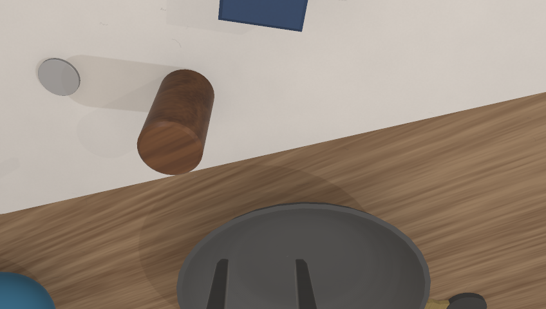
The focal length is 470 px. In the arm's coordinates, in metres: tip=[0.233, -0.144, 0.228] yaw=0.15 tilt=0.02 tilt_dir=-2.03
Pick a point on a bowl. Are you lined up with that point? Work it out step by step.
Bowl: at (331, 252)
Spot straight below the gripper: (267, 23)
Gap right in the picture ≈ 0.039 m
Gap up in the picture ≈ -0.137 m
Picture right, in the arm's axes = (cos(yaw), sin(yaw)) = (cos(0.15), sin(0.15)) = (0.989, 0.149)
Picture up, in the arm's axes = (-sin(yaw), cos(yaw)) = (-0.149, 0.989)
Move = gap right × picture right + gap up × picture up = 0.039 × (0.989, 0.149) + (-0.137) × (-0.149, 0.989) = (0.059, -0.130) m
Goal = tip + move = (0.233, -0.144) + (0.059, -0.130) = (0.292, -0.274) m
Length of the move = √(0.059² + (-0.130)²) = 0.143 m
Lined up (within 0.02 m)? 0.143 ≥ 0.02, so no
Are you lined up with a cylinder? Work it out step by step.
Cylinder: at (177, 123)
Spot straight below the gripper: (267, 23)
Gap right in the picture ≈ -0.034 m
Gap up in the picture ≈ -0.022 m
Picture right, in the arm's axes = (cos(yaw), sin(yaw)) = (cos(0.15), sin(0.15)) = (0.989, 0.149)
Picture up, in the arm's axes = (-sin(yaw), cos(yaw)) = (-0.149, 0.989)
Move = gap right × picture right + gap up × picture up = -0.034 × (0.989, 0.149) + (-0.022) × (-0.149, 0.989) = (-0.030, -0.027) m
Goal = tip + move = (0.233, -0.144) + (-0.030, -0.027) = (0.203, -0.171) m
Length of the move = √((-0.030)² + (-0.027)²) = 0.040 m
Lined up (within 0.02 m)? 0.040 ≥ 0.02, so no
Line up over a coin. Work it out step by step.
Coin: at (58, 76)
Spot straight below the gripper: (267, 23)
Gap right in the picture ≈ -0.096 m
Gap up in the picture ≈ -0.025 m
Picture right, in the arm's axes = (cos(yaw), sin(yaw)) = (cos(0.15), sin(0.15)) = (0.989, 0.149)
Picture up, in the arm's axes = (-sin(yaw), cos(yaw)) = (-0.149, 0.989)
Move = gap right × picture right + gap up × picture up = -0.096 × (0.989, 0.149) + (-0.025) × (-0.149, 0.989) = (-0.091, -0.039) m
Goal = tip + move = (0.233, -0.144) + (-0.091, -0.039) = (0.142, -0.183) m
Length of the move = √((-0.091)² + (-0.039)²) = 0.099 m
Already lined up (within 0.02 m)? 0.099 ≥ 0.02, so no
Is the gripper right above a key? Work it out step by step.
Key: at (459, 302)
Spot straight below the gripper: (267, 23)
Gap right in the picture ≈ 0.127 m
Gap up in the picture ≈ -0.184 m
Picture right, in the arm's axes = (cos(yaw), sin(yaw)) = (cos(0.15), sin(0.15)) = (0.989, 0.149)
Picture up, in the arm's axes = (-sin(yaw), cos(yaw)) = (-0.149, 0.989)
Move = gap right × picture right + gap up × picture up = 0.127 × (0.989, 0.149) + (-0.184) × (-0.149, 0.989) = (0.153, -0.163) m
Goal = tip + move = (0.233, -0.144) + (0.153, -0.163) = (0.386, -0.307) m
Length of the move = √(0.153² + (-0.163)²) = 0.224 m
Lined up (within 0.02 m)? 0.224 ≥ 0.02, so no
